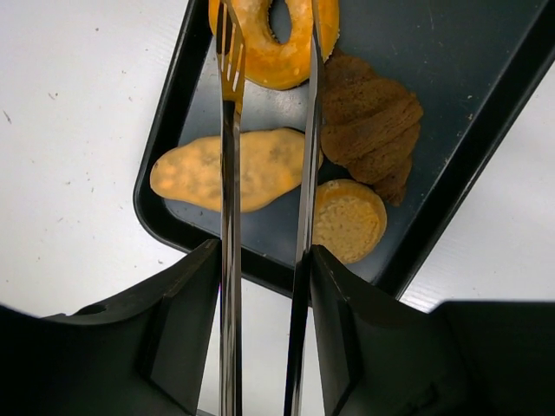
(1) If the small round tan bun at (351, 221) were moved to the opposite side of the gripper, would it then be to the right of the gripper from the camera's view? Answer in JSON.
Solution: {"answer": "no"}
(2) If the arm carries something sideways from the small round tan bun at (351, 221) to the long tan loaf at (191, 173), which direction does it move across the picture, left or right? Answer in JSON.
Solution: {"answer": "left"}
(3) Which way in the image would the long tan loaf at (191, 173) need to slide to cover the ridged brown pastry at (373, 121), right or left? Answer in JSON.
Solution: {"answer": "right"}
